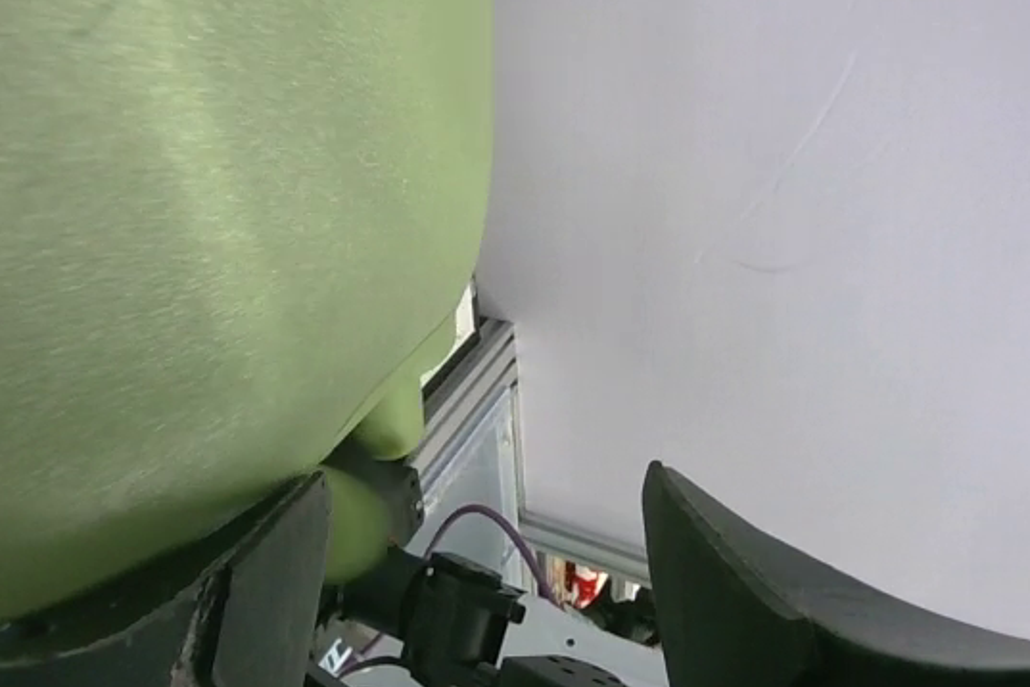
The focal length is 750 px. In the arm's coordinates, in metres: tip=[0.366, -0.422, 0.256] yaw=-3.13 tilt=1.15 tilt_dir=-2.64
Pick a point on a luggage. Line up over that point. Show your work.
Luggage: at (154, 204)
Spot straight below the gripper: (425, 460)
Offset right in the picture ≈ -0.054 m
Offset up in the picture ≈ 0.063 m
Picture right, in the arm's axes = (cos(yaw), sin(yaw)) = (cos(-3.13), sin(-3.13)) = (-1.000, -0.012)
Picture up, in the arm's axes = (-sin(yaw), cos(yaw)) = (0.012, -1.000)
Move = offset right × picture right + offset up × picture up = -0.054 × (-1.000, -0.012) + 0.063 × (0.012, -1.000) = (0.055, -0.062) m
New position = tip + move = (0.366, -0.422) + (0.055, -0.062) = (0.421, -0.484) m
Distance to move = √(0.055² + (-0.062)²) = 0.083 m
Lined up to begin with (within 0.02 m)? 0.083 ≥ 0.02, so no
